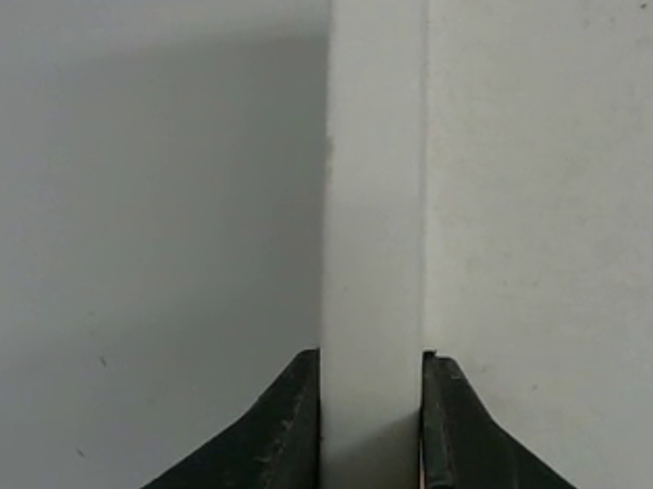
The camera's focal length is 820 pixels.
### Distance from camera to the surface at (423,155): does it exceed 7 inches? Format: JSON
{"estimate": false}

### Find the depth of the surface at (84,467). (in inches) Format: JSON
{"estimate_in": 15.7}

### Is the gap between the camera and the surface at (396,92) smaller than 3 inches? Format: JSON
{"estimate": false}

